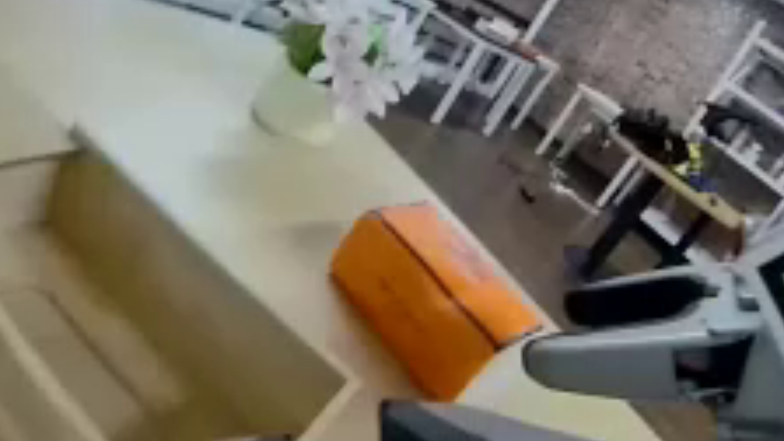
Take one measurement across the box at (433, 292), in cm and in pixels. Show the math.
True size ≈ 14.0 cm
Edge pixels: (372, 214), (489, 362)
Apparent size = √((489 - 372)² + (362 - 214)²) = 189 px
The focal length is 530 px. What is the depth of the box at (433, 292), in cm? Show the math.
Distance = focal length × true size / apparent size = 530 × 14.0 / 189 = 39.3 cm
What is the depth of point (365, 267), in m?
0.415
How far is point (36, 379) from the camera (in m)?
0.164
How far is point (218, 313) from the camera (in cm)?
26.4
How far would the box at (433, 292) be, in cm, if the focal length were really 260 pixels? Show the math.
Distance = focal length × true size / apparent size = 260 × 14.0 / 189 = 19.3 cm
